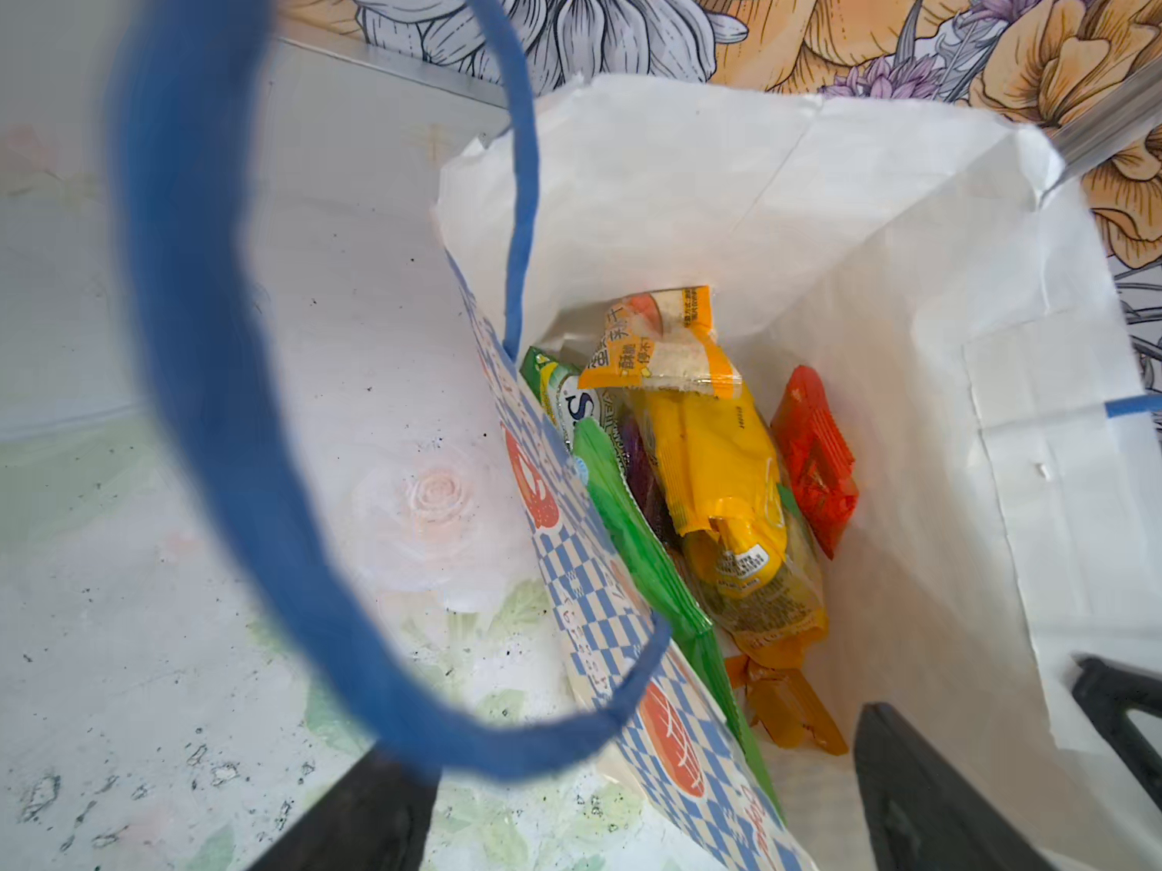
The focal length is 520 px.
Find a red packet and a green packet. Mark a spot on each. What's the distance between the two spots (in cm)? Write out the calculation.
Red packet: at (817, 456), depth ≈ 30.2 cm
Green packet: at (648, 562), depth ≈ 21.0 cm
Offset in the image plane ≈ 10.5 cm
Depth offset = 30.2 − 21.0 = 9.2 cm
Total distance = √(offset in the image plane² + depth offset²) = √(10.5² + 9.2²) = 14.0 cm
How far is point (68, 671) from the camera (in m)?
0.26
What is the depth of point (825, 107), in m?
0.17
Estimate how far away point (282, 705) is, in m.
0.29
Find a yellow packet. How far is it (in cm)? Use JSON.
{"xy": [658, 350], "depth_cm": 25.8}
